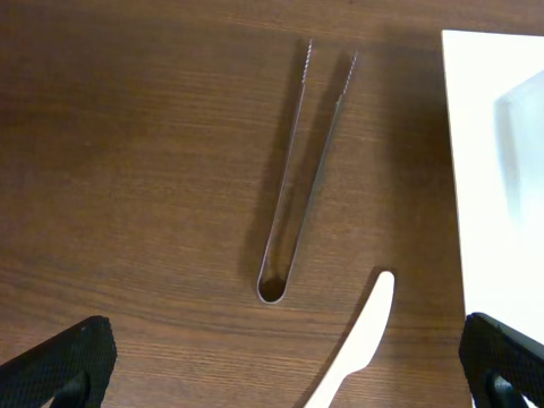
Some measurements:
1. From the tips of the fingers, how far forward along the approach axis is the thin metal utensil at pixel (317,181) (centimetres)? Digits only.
21.2
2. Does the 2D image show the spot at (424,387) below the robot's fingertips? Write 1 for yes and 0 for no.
1
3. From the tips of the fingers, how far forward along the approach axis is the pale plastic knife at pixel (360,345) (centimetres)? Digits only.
12.8
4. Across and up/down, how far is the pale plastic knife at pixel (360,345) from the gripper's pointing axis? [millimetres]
right: 53; down: 141
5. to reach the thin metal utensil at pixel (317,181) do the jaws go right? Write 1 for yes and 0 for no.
1
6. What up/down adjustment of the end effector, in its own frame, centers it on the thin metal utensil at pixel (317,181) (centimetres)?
down: 4.5
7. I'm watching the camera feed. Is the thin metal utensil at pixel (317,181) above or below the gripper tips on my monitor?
above
